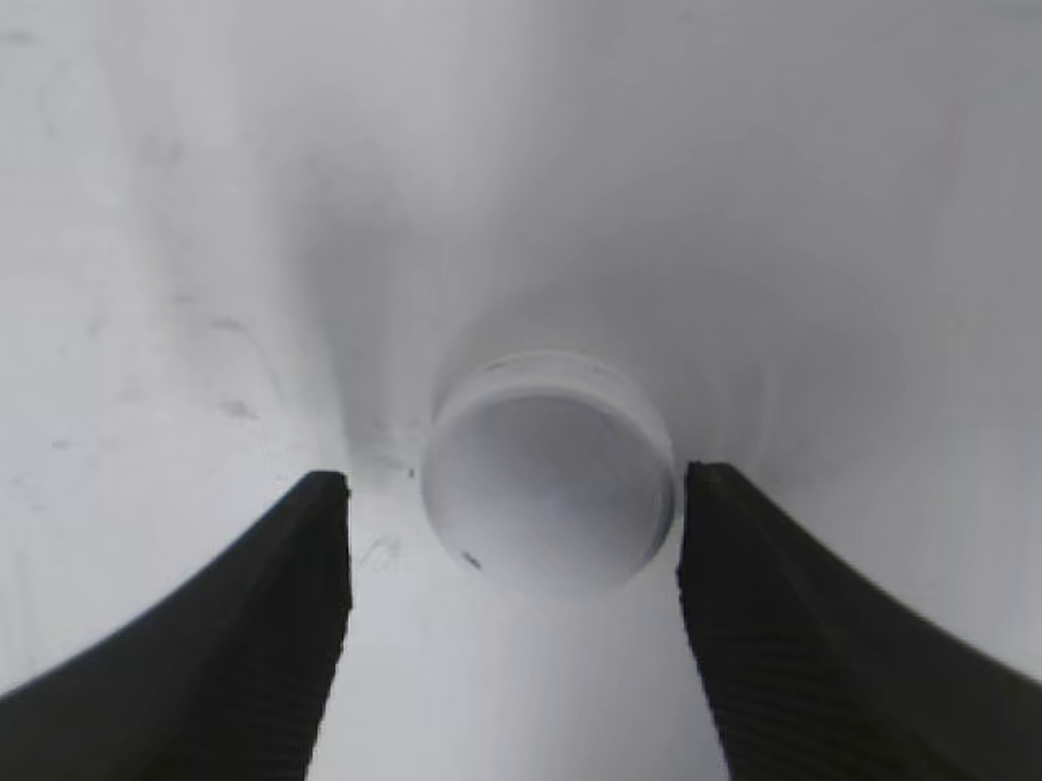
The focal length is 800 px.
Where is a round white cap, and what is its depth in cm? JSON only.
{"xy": [551, 471], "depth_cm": 10.7}
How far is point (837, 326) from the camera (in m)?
0.106
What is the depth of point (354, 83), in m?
0.102
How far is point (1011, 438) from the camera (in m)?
0.109
